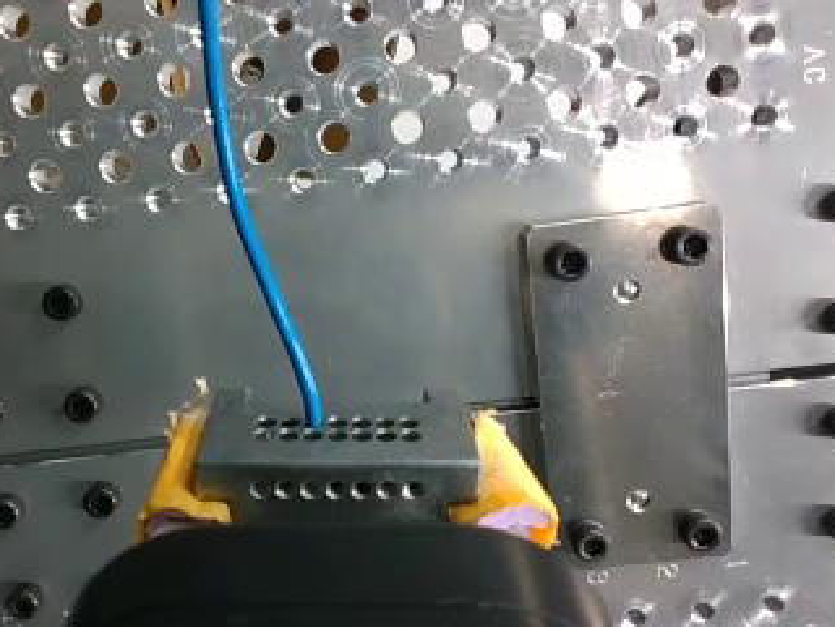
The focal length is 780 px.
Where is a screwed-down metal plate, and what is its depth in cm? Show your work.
Location: (630, 320)
Edges: (621, 214), (645, 561)
Size in pixels = √((645 - 621)² + (561 - 214)²) = 348 px
Real size ≈ 9.9 cm
Distance = focal length × real size / size in pixels = 780 × 9.9 / 348 = 22.2 cm
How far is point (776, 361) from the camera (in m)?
0.217
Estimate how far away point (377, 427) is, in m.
0.119
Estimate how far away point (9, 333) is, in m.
0.227
